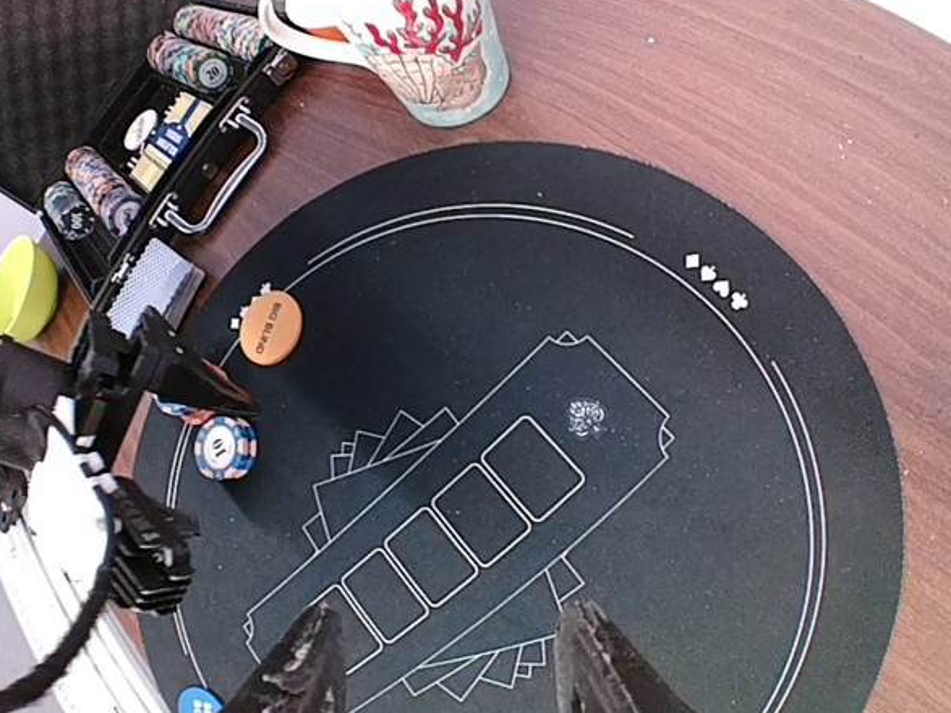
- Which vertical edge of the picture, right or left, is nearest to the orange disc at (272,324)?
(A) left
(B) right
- (A)
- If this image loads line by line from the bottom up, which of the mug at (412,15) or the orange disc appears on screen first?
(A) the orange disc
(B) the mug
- (A)
